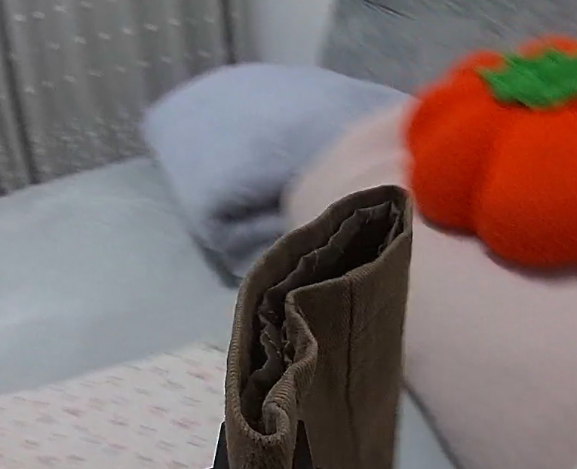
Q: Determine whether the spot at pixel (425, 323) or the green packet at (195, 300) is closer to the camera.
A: Green packet not visible
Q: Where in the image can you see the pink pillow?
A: (563, 330)
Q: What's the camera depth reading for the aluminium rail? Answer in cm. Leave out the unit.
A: Aluminium rail not found
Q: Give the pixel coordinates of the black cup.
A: No black cup in view
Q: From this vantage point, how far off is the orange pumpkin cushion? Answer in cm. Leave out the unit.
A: 37.2
